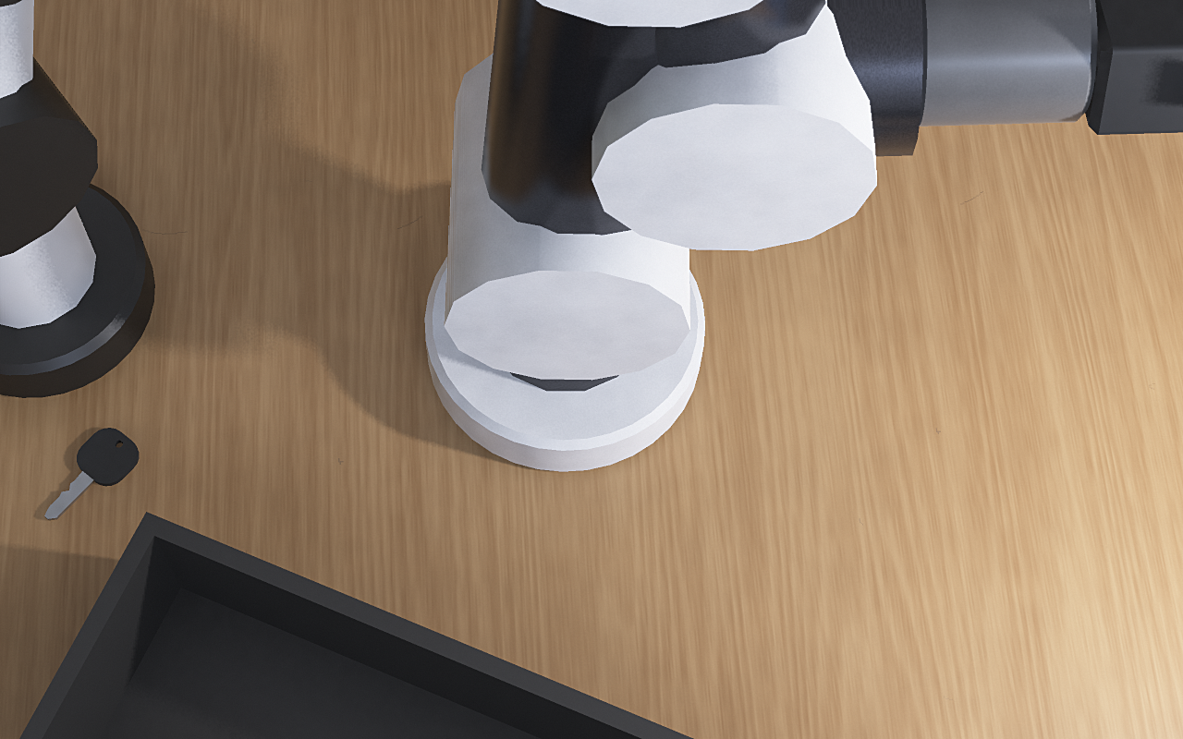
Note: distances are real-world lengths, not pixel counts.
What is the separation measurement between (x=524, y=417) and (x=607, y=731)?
0.563ft

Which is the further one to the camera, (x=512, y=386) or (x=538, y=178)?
(x=512, y=386)

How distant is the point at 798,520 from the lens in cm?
95.1

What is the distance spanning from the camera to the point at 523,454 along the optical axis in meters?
0.943

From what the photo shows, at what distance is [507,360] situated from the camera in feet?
2.846

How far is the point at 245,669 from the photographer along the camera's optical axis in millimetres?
907

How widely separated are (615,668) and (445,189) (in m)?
0.282

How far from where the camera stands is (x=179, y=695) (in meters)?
0.900

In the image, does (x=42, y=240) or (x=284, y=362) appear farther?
(x=284, y=362)

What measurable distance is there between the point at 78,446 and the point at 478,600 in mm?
219

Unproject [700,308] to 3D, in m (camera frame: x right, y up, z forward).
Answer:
(0.055, 0.031, 0.963)

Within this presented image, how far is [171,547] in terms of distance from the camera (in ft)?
2.834

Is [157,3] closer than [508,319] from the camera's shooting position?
No

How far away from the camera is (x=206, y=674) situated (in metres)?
0.905

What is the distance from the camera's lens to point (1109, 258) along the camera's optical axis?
102.1 cm

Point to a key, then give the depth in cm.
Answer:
(98, 466), 94.9 cm

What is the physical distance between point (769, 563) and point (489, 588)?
0.457ft

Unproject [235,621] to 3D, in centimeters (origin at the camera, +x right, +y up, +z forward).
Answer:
(-17.2, -12.2, 91.7)
